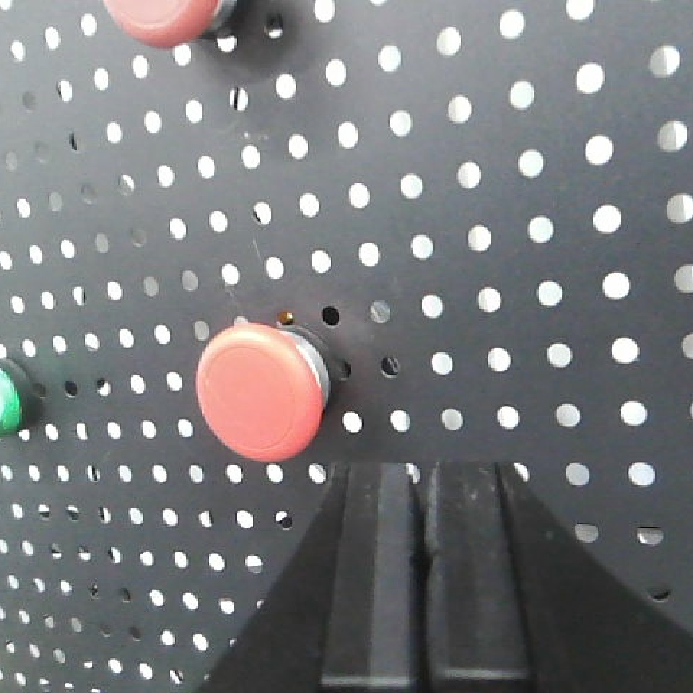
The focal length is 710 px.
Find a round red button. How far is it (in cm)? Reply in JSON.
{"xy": [260, 391], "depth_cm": 20.5}
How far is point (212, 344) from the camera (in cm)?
20.6
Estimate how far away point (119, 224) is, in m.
0.245
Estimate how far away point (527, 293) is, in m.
0.193
